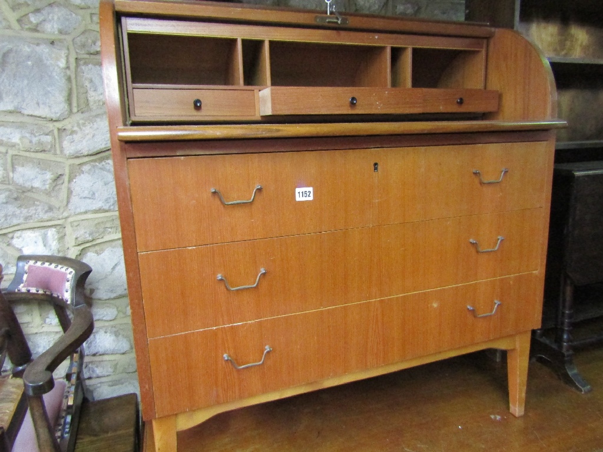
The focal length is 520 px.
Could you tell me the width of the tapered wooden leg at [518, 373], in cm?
4.9 centimetres
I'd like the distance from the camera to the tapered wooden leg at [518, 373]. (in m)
The tapered wooden leg at [518, 373] sits about 1.254 metres away.
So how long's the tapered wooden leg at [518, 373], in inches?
I'd guess 8.0 inches.
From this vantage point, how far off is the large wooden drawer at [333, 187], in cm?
I'd estimate 101.0 centimetres.
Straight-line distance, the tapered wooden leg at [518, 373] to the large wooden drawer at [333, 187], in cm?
Close to 67.9 centimetres.
